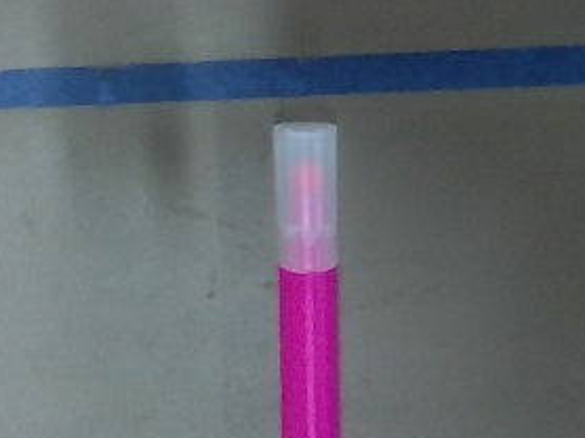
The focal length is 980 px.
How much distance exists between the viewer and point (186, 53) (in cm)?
24.0

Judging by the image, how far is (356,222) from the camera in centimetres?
25.1

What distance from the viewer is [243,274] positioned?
0.254 metres

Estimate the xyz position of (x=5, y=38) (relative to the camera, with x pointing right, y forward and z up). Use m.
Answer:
(-0.071, 0.238, 0.045)

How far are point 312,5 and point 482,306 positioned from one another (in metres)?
0.089

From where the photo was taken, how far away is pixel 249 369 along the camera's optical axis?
0.261m

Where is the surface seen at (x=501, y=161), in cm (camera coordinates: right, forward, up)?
(5.3, 24.7, 1.5)

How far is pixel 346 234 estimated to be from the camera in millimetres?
252

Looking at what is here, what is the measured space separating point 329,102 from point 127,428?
102 mm

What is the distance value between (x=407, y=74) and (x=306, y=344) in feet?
0.240

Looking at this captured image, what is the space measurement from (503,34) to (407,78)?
2.6 centimetres

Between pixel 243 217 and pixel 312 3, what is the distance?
5.7cm

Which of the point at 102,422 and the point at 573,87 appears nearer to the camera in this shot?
the point at 573,87

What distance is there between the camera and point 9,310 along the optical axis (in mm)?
256

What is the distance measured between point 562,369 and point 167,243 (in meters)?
0.108

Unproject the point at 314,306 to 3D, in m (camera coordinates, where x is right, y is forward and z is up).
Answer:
(0.006, 0.251, -0.022)

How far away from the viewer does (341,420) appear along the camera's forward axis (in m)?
0.265

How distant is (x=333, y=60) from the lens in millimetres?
240

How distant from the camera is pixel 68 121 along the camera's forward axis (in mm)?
243
